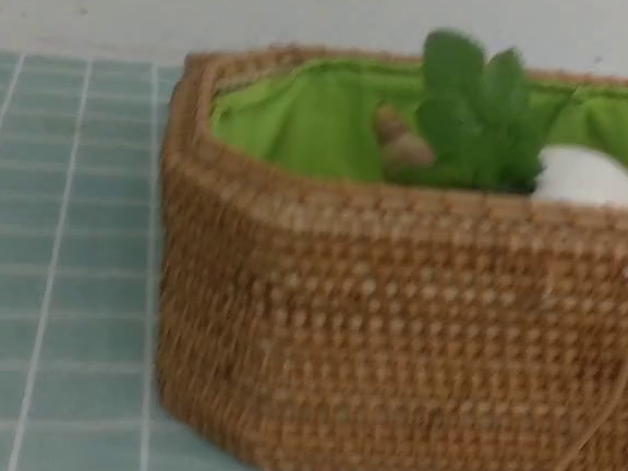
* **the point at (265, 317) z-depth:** 13 in
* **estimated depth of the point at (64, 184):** 24 in
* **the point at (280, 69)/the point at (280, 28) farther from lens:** the point at (280, 28)
